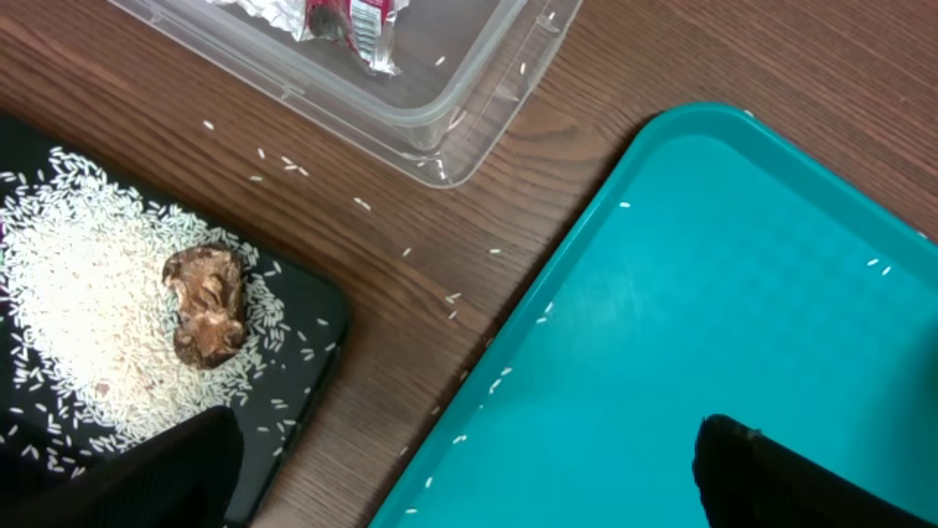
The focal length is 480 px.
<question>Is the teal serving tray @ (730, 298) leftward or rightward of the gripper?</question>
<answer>Right</answer>
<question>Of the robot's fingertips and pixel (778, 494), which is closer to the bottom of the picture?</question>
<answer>Pixel (778, 494)</answer>
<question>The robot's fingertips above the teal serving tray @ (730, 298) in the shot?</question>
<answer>No</answer>
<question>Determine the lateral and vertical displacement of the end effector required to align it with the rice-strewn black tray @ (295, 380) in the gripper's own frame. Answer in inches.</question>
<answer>3.9 in left; 4.2 in down</answer>
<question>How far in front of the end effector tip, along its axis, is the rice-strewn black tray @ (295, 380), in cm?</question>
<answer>14.3 cm</answer>
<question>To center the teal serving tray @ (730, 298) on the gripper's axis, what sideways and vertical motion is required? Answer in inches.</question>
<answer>6.1 in right; 2.7 in down</answer>
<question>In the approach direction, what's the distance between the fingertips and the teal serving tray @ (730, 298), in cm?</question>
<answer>17.3 cm</answer>
